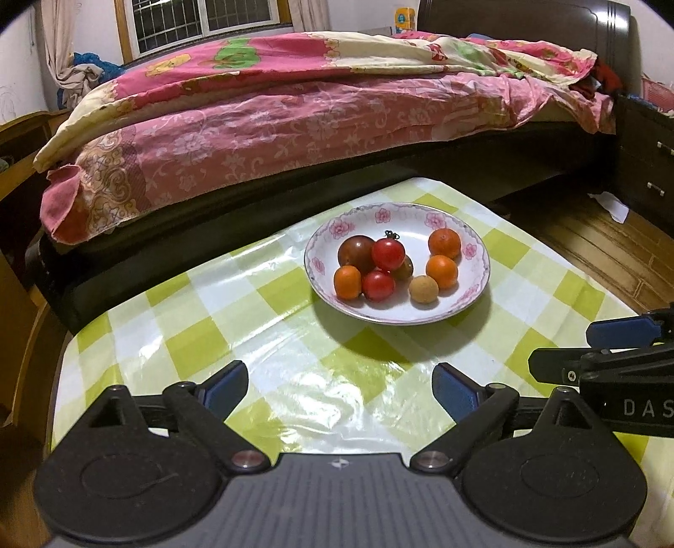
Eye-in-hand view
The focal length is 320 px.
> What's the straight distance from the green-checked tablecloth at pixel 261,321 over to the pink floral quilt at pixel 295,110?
Roughly 25.5 centimeters.
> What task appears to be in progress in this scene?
A gripper appears to be preparing to handle small round produce on a plate.
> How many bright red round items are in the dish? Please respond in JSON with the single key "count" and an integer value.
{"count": 2}
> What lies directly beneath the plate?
A green-and-white checked tablecloth
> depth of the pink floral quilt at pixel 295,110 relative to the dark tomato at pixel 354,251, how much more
Around 4.8 centimeters deeper.
